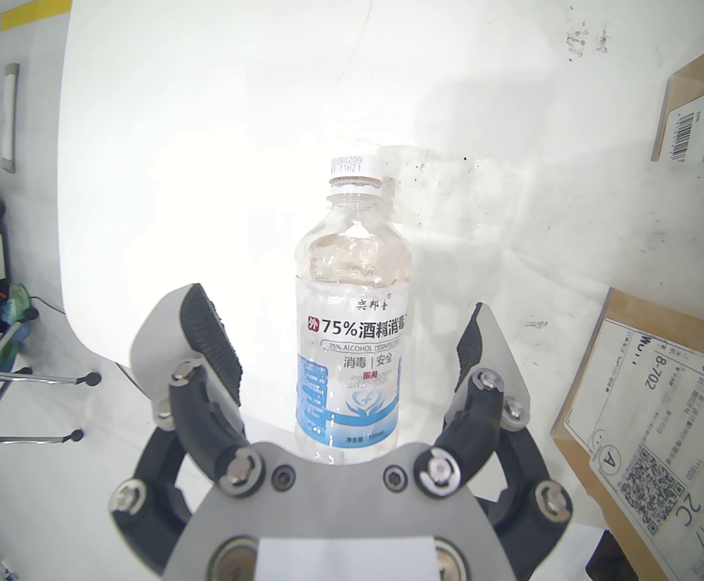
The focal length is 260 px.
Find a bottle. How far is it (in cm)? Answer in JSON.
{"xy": [353, 263], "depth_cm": 12.9}
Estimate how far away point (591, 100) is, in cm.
13.3
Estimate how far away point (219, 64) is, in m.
0.177
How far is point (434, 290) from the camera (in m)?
0.176
